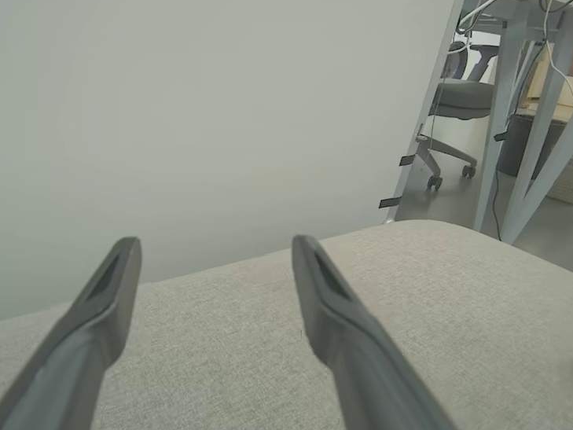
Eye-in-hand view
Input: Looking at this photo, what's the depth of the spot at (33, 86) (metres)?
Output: 0.374 metres
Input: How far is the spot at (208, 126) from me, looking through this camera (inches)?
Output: 20.9 inches
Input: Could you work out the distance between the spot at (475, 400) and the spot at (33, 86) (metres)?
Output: 0.494 metres
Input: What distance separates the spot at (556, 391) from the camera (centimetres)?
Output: 31.7 centimetres
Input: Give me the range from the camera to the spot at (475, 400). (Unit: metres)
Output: 0.290 metres
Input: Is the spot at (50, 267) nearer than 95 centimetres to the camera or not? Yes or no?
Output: yes
